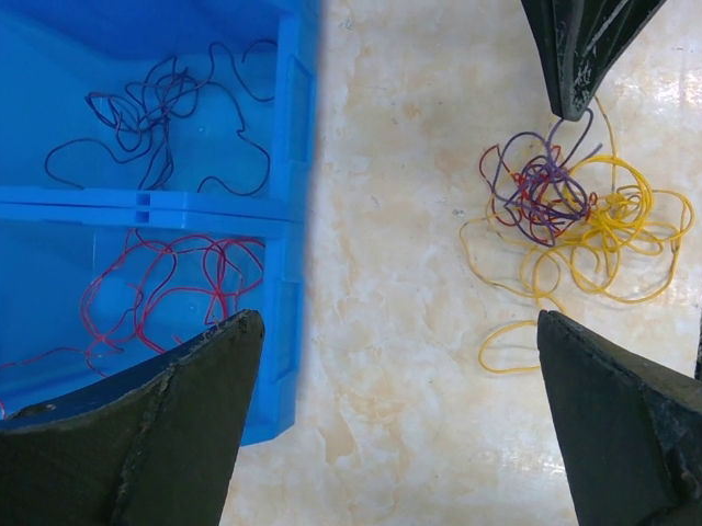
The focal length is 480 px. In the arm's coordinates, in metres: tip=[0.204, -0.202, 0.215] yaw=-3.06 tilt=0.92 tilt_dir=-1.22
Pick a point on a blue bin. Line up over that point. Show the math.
Blue bin: at (49, 57)
Where the gripper would land: (492, 292)
Offset right in the picture ~ -0.343 m
Offset up in the picture ~ 0.189 m
Picture right, in the arm's axes = (cos(yaw), sin(yaw)) = (cos(-3.06), sin(-3.06)) = (-0.997, -0.082)
Picture up, in the arm's axes = (-sin(yaw), cos(yaw)) = (0.082, -0.997)
Move = offset right * picture right + offset up * picture up = -0.343 * (-0.997, -0.082) + 0.189 * (0.082, -0.997) = (0.357, -0.160) m
New position = tip + move = (0.204, -0.202) + (0.357, -0.160) = (0.561, -0.362) m
Length of the move = sqrt(0.357**2 + (-0.160)**2) = 0.391 m
Lined up to begin with (within 0.02 m)? 0.391 >= 0.02, so no
